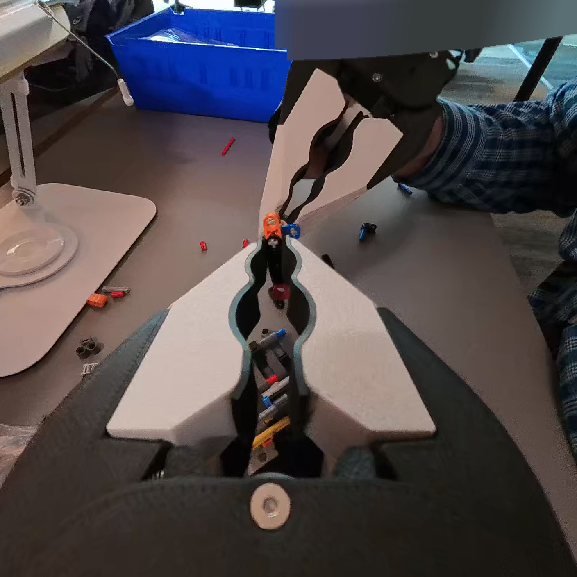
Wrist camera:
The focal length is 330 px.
**Question:** Say how far pixel (516, 292) is from pixel (356, 305). I need it in inches. Roughly is fine. Answer in a sentence.
**Answer:** I'd say 11 inches.

**Question:** I want to know how far pixel (243, 565) is from the camera. I need it in inches. Roughly is fine. Tell me briefly.
**Answer:** Depth: 2 inches.

**Question:** Which is the more faraway one, pixel (369, 172) or pixel (192, 107)? Tell me briefly.
**Answer:** Looks like pixel (192, 107).

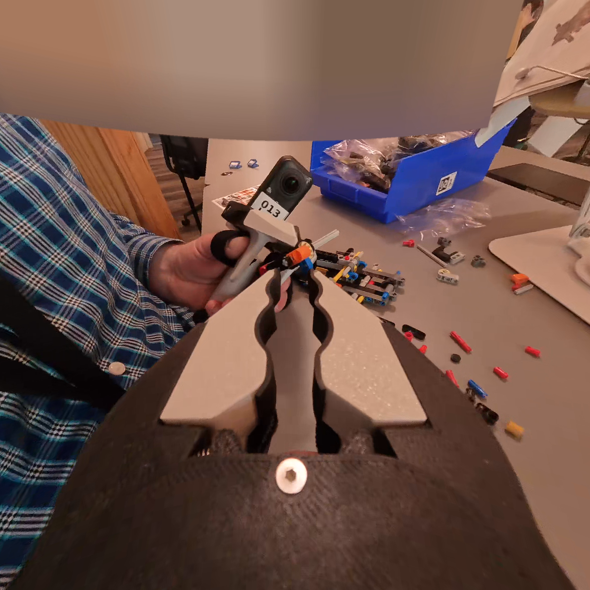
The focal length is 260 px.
**Question:** Say how far pixel (506, 383) is from pixel (129, 324). I need it in inches. Roughly is fine. Answer in a sentence.
**Answer:** I'd say 12 inches.

**Question:** I want to know how far pixel (332, 442) is from the camera. I need it in inches. Roughly is fine. Tell me briefly.
**Answer:** Depth: 8 inches.

**Question:** Which is the more faraway one, pixel (506, 383) or pixel (93, 141)? Tell me briefly.
**Answer:** Looks like pixel (93, 141).

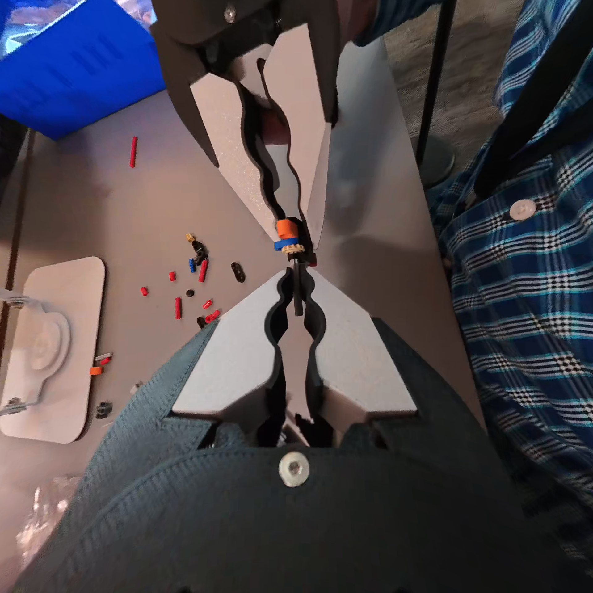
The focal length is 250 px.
**Question:** Say how far pixel (530, 23) is from pixel (277, 354). I need it in inches. Roughly is fine. Answer in a sentence.
**Answer:** I'd say 9 inches.

**Question:** I want to know how far pixel (277, 354) is from the camera. I need it in inches. Roughly is fine. Tell me briefly.
**Answer:** Depth: 3 inches.

**Question:** Which is the more faraway one, pixel (416, 489) or pixel (530, 23)? Tell me briefly.
**Answer:** Looks like pixel (530, 23).

